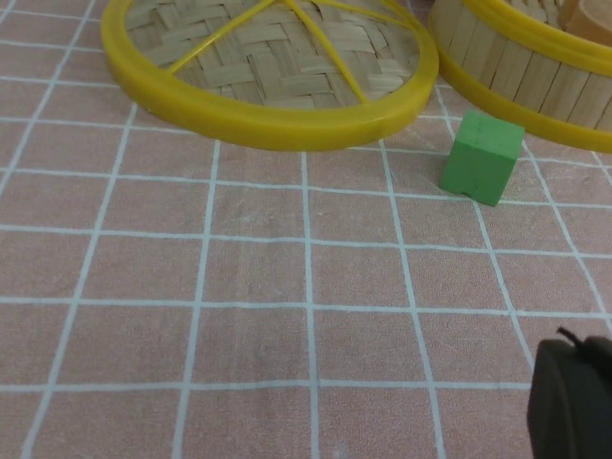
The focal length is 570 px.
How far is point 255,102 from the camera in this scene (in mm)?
355

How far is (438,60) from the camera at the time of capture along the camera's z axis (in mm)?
423

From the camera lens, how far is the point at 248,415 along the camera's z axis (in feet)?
0.713

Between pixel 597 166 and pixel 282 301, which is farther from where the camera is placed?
pixel 597 166

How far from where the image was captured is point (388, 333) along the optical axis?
25.1 cm

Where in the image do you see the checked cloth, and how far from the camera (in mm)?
(257, 274), 267 mm

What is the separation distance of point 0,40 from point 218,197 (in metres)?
0.196

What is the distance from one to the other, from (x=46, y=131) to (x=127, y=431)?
0.606 feet

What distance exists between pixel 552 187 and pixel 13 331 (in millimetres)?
289

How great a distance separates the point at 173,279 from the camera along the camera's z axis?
0.853 ft

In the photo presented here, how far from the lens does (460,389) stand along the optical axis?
234 mm

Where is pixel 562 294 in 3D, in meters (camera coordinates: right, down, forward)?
(0.128, 0.032, 0.278)

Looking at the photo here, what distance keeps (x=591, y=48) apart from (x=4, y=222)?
0.323 metres

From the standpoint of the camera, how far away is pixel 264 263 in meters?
0.272

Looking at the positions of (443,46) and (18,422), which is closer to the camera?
(18,422)

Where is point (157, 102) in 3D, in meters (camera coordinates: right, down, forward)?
(-0.086, -0.074, 0.344)

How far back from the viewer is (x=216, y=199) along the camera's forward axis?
11.78 inches

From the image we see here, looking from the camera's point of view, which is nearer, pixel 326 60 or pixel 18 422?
pixel 18 422
